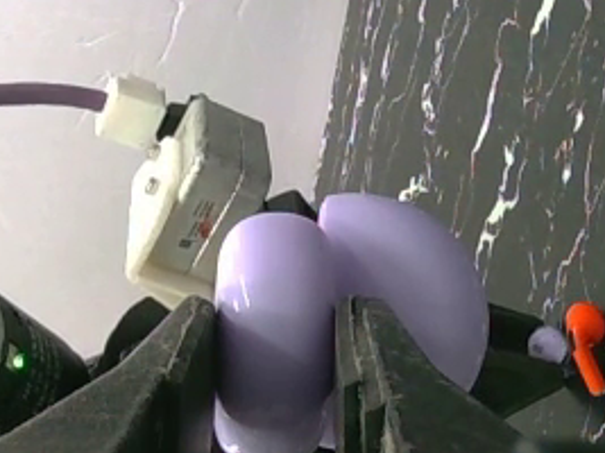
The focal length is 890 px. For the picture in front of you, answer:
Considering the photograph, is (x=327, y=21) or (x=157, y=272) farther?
(x=327, y=21)

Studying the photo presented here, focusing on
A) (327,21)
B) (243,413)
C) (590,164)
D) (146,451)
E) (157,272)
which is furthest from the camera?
(327,21)

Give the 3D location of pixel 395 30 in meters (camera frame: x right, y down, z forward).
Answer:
(0.065, -0.136, 0.615)

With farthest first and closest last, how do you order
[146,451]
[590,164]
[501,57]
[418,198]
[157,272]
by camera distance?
[418,198] → [501,57] → [590,164] → [157,272] → [146,451]

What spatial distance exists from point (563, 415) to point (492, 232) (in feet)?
0.354

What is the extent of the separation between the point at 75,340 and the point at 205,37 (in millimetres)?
308

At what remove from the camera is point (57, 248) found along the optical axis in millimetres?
815

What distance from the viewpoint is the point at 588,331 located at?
0.314m

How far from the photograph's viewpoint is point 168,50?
77.2 cm

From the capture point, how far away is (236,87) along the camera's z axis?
79.2 cm

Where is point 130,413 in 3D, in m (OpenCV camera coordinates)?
(-0.017, 0.019, 0.091)

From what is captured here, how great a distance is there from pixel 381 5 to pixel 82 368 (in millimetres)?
431

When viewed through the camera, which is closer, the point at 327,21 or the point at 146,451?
the point at 146,451

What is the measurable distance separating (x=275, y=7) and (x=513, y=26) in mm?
383

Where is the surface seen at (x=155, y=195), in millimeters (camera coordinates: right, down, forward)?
(-42, -9, 260)

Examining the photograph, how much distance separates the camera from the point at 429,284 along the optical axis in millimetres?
150

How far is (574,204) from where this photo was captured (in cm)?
34.8

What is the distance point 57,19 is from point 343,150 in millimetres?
264

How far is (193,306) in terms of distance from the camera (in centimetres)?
13.6

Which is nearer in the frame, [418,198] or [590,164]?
[590,164]

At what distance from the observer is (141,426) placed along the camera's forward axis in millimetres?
88

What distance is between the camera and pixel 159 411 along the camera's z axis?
0.309 feet

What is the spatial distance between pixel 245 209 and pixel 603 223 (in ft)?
0.474
